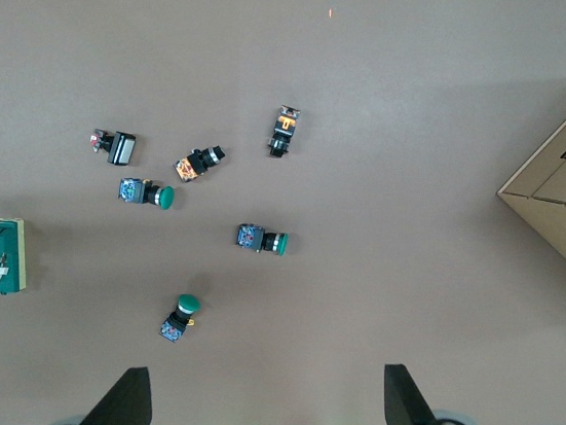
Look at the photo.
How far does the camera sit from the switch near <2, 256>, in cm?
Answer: Roughly 64.5 centimetres.
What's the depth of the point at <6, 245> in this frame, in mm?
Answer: Close to 643 millimetres.
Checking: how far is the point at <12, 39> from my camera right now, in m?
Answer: 0.631 metres, roughly.
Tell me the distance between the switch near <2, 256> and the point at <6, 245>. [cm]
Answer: Approximately 2.0 centimetres.
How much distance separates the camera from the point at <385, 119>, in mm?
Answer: Somewhere near 626 millimetres.
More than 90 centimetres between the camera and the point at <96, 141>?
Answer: No.
